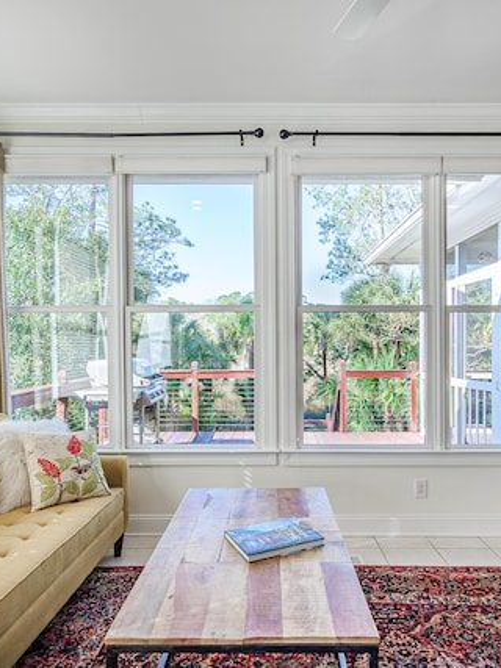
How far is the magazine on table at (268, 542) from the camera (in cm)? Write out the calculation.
Edge pixels: (232, 546), (317, 530)
Real size ≈ 31.2 cm
Size in pixels = √((317 − 232)² + (546 − 530)²) = 86 px
Focal length ≈ 480 px
Depth = focal length × real size / size in pixels = 480 × 31.2 / 86 = 174.1 cm
